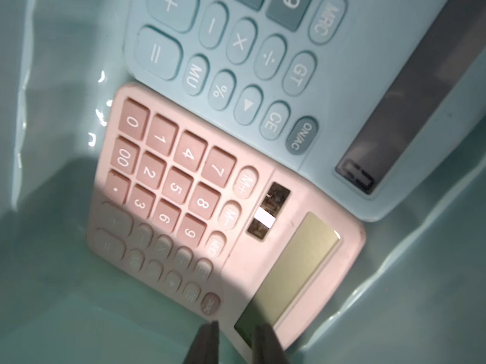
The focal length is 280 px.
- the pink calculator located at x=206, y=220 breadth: 5.6 in
